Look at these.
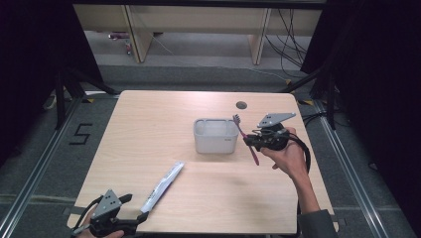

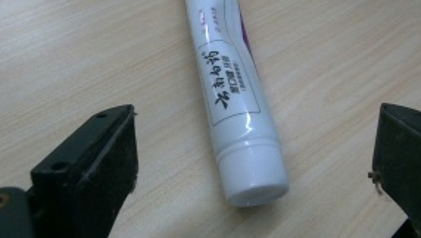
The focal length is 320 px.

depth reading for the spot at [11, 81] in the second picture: 17.4 centimetres
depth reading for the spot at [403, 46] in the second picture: 20.5 centimetres
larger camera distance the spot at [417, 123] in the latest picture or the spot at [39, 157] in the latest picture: the spot at [39, 157] in the latest picture
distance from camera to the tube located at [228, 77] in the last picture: 14.6 centimetres
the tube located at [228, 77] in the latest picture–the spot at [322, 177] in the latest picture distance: 6.6 centimetres
